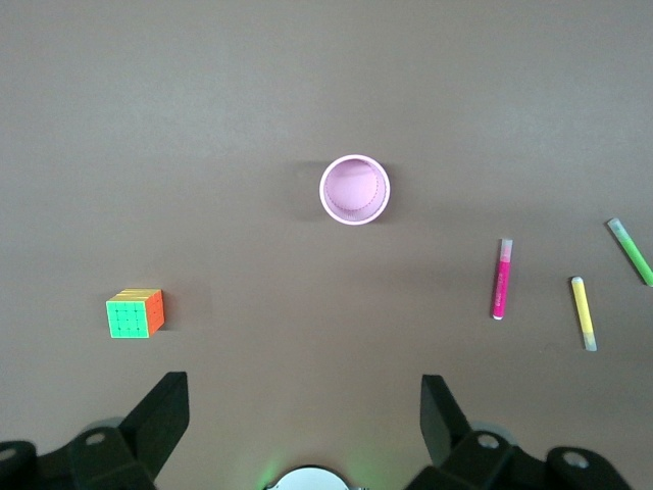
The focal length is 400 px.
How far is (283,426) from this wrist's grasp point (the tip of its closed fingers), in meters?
0.590

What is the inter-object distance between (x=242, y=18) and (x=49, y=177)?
14.89 inches

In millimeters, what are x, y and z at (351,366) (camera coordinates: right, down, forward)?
(37, 198, 666)

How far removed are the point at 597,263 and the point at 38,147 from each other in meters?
0.883

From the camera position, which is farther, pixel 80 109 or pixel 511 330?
pixel 511 330

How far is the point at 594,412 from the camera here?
67.6cm

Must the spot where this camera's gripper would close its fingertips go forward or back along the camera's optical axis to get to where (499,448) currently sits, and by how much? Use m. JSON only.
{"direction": "back", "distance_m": 0.063}

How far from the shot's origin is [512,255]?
619 mm

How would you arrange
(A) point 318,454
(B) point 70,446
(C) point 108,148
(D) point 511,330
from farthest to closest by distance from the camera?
(A) point 318,454 > (D) point 511,330 > (C) point 108,148 > (B) point 70,446

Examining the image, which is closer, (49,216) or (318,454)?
(49,216)

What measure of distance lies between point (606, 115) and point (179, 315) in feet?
2.372

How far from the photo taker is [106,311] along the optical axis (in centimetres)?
65.1

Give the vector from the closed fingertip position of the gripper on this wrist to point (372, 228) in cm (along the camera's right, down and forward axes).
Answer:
(7.8, -9.5, 44.9)

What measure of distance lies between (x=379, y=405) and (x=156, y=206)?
0.493 metres

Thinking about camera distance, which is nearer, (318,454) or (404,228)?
(404,228)

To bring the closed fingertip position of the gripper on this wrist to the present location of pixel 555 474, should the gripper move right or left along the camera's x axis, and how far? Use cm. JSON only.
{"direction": "right", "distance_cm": 6.4}

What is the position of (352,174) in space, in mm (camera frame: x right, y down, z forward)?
(34, -111, 585)

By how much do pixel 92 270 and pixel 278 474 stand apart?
0.482m

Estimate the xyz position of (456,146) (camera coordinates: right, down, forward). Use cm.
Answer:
(18.8, -15.2, 58.4)

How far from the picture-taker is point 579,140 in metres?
0.578

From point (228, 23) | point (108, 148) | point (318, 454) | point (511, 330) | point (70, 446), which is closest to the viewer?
point (70, 446)

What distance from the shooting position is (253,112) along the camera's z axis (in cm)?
57.8

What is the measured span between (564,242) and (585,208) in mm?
58

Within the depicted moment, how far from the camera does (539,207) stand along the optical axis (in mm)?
602

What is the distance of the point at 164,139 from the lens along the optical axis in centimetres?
58.8

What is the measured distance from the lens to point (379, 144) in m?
0.585

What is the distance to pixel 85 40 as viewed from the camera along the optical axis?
56.0 cm
